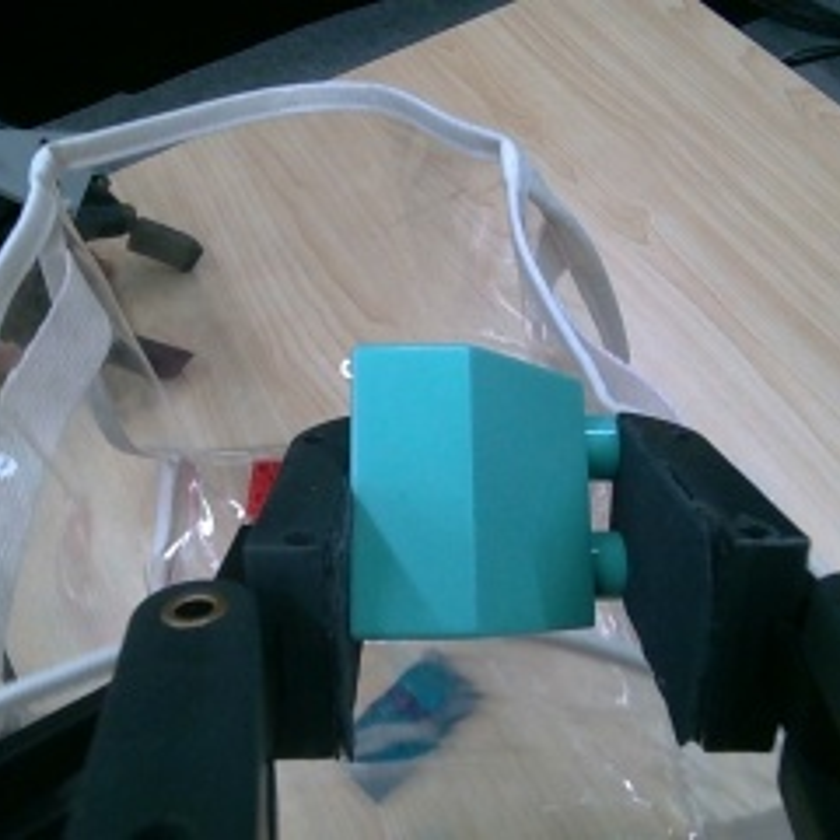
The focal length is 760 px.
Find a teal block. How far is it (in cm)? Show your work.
Position in the image: (470, 491)
Edges: (486, 351), (486, 635)
Span in pixels = 635 - 351 = 284 px
True span ≈ 3.2 cm
Distance from the camera = focal length × true span / span in pixels = 760 × 3.2 / 284 = 8.6 cm
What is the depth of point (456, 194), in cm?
49.4
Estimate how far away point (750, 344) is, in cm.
42.3
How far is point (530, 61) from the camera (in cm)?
55.5
